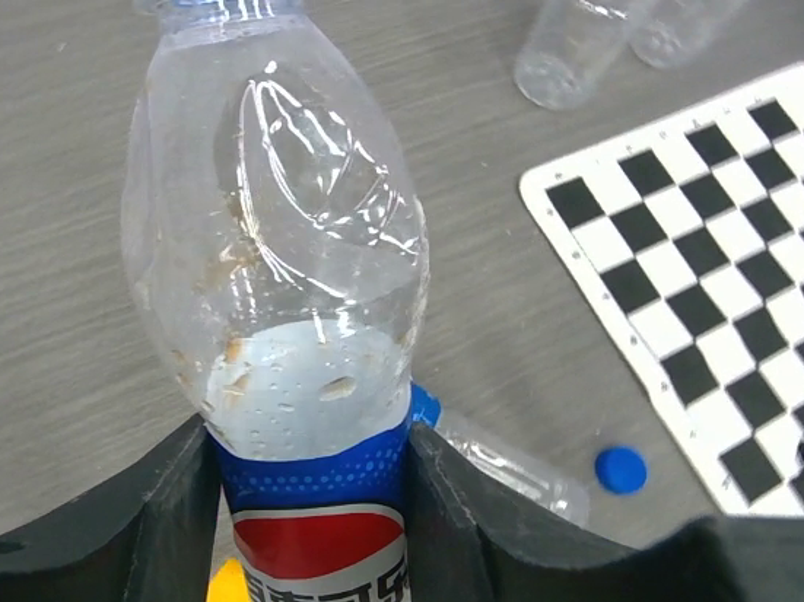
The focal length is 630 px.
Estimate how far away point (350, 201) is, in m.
0.10
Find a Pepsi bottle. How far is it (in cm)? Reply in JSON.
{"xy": [273, 219], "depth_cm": 9.9}
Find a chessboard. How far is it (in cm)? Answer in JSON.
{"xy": [737, 222], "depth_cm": 49.2}
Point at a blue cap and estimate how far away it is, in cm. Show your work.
Location: (620, 465)
Endpoints: (596, 470), (647, 470)
Size in the image = 647 - 596 = 51 px
Physical size ~ 3.3 cm
Depth = focal length * physical size / size in the image = 630 * 3.3 / 51 = 40.8 cm
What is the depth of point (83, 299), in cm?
39.2
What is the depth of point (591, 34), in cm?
43.8
